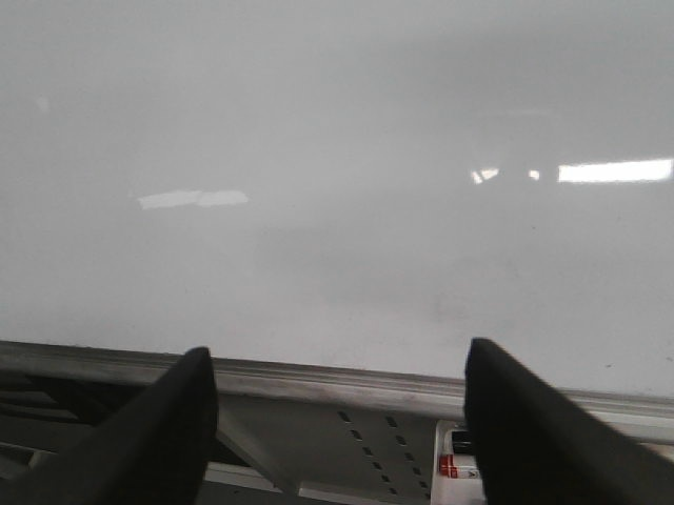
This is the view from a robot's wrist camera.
1. How far away does the spot at pixel (447, 324) sit from the point where this was shot in meters? Return JSON.
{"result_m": 0.231}
2. Let me check the distance from the spot at pixel (592, 296) to the spot at pixel (630, 32). Answer in meters. Return JSON.
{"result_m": 0.099}
3. For the log: distance between the spot at pixel (295, 207) and the spot at pixel (447, 324) in meters? Return JSON.
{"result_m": 0.089}
